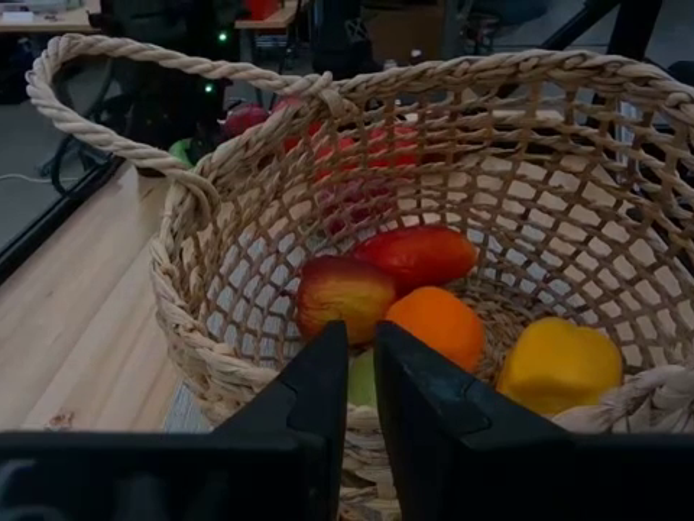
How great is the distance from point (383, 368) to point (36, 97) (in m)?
0.24

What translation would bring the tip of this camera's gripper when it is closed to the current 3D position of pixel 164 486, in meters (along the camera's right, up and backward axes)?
(-0.018, 0.004, 0.076)

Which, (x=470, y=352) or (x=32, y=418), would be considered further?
(x=32, y=418)

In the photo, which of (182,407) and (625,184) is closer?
(625,184)

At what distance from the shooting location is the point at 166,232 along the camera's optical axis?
22.2cm

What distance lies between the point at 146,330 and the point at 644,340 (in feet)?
1.30

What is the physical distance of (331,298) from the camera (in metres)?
0.30

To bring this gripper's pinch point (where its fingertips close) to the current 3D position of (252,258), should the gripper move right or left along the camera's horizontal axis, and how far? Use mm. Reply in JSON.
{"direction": "left", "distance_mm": 70}

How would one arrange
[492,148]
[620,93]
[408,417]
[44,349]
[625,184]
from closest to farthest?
[408,417], [620,93], [625,184], [492,148], [44,349]

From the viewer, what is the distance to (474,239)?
0.40 m

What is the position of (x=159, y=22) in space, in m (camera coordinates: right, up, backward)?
(-0.173, 0.220, -0.424)

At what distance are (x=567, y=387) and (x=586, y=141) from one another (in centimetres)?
16.2

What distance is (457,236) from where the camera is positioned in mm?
326

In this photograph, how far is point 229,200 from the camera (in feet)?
0.92

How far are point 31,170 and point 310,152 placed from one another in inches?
133.48

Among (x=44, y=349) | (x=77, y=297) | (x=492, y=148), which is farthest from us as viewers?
(x=77, y=297)

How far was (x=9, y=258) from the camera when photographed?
1.641 feet

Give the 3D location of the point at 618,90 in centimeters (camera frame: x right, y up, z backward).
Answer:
(15.2, 9.5, -26.9)

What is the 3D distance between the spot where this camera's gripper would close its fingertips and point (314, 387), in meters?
0.04

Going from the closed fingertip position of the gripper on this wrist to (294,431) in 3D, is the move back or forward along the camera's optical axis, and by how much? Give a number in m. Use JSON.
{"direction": "back", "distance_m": 0.051}

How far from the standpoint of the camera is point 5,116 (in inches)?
149.44

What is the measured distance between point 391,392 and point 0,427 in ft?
1.26

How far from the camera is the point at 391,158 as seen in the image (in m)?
0.34

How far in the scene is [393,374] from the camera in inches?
3.40

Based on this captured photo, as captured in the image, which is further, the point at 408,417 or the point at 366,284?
the point at 366,284

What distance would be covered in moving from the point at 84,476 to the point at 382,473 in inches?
5.53

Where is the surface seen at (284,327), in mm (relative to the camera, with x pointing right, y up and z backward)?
(-46, -49, -337)
